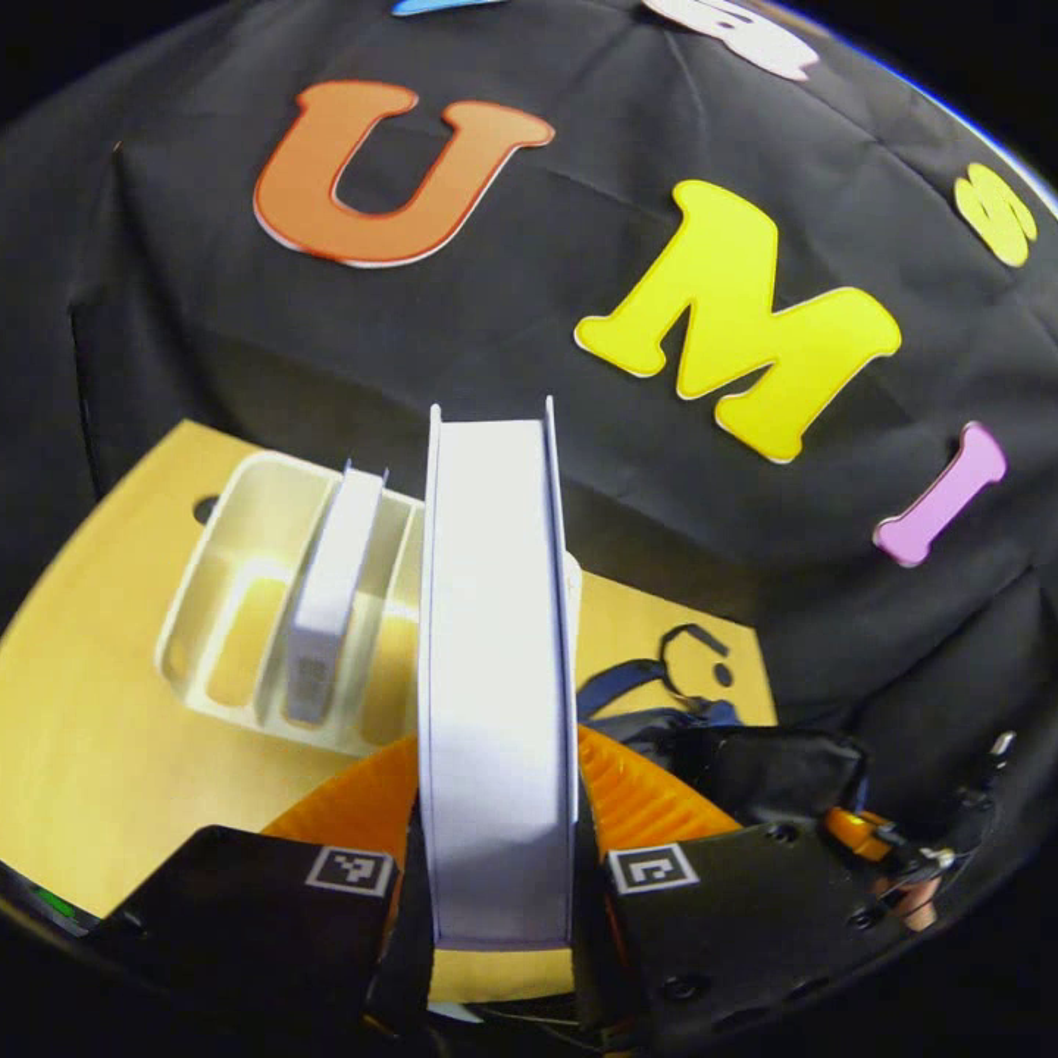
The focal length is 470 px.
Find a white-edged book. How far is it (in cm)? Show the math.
Location: (497, 678)
Endpoints: (419, 679), (572, 674)
Size in the image = √((572 - 419)² + (679 - 674)²) = 153 px
Real size ≈ 3.9 cm
Depth = focal length × real size / size in the image = 470 × 3.9 / 153 = 12.0 cm
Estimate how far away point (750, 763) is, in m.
0.398
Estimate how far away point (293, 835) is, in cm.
7.1
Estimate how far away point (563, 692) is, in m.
0.111
